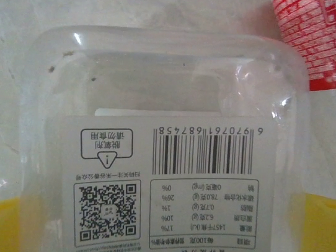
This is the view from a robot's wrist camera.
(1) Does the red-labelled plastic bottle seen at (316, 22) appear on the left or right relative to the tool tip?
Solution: Right.
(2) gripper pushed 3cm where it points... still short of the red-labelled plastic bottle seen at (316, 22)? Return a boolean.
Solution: False
